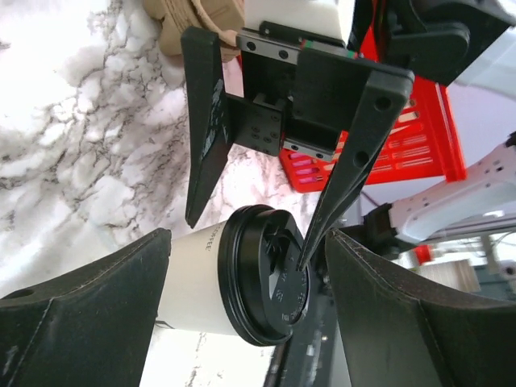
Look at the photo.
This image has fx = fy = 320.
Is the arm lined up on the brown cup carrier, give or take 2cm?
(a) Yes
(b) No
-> b
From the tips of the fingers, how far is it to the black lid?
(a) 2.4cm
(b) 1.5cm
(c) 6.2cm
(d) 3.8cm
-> d
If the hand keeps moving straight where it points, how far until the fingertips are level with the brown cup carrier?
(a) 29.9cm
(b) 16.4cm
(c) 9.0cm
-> a
